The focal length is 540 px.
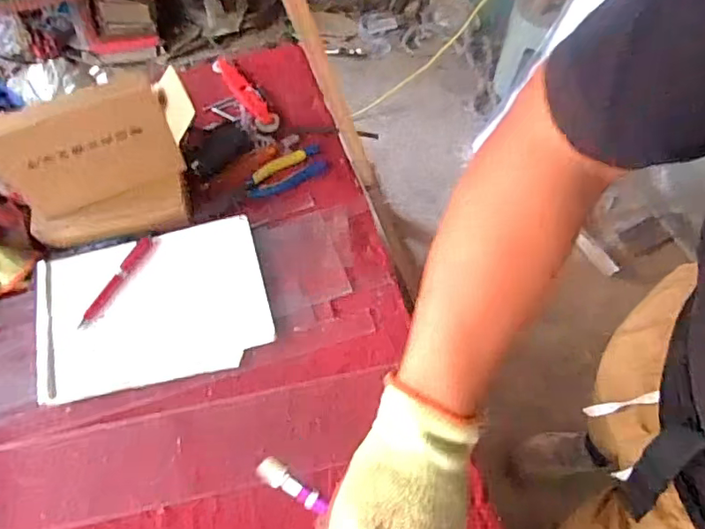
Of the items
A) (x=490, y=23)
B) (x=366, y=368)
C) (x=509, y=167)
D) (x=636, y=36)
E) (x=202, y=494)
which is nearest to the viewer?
(x=636, y=36)

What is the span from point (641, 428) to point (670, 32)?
47.8 cm

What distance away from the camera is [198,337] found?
62.4 cm

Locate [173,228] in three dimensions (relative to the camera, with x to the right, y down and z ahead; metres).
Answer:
(-0.233, -0.046, 0.703)

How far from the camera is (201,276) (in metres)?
0.657

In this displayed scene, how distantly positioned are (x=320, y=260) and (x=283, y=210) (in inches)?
3.73

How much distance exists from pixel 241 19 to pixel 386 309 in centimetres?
201.3

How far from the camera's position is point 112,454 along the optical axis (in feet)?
1.879

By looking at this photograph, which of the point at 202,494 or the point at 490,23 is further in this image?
the point at 490,23

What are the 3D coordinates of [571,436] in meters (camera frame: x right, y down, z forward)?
(0.544, 0.429, 1.324)

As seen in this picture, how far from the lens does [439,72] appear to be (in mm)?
2018

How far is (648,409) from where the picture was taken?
0.598 m

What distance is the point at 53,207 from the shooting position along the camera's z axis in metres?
0.666

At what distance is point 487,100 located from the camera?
2.037 m

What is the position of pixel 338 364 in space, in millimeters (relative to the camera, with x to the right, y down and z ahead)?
(-16, 114, 610)

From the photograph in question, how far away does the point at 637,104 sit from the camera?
0.298 metres

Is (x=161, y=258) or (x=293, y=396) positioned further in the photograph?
(x=161, y=258)

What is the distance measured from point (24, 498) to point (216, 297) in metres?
0.281

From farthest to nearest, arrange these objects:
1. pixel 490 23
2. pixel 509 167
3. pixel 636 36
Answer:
pixel 490 23, pixel 509 167, pixel 636 36

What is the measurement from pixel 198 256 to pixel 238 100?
0.940 feet

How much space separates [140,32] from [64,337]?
1843 millimetres

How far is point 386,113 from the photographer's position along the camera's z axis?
6.334ft

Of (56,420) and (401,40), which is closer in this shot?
(56,420)
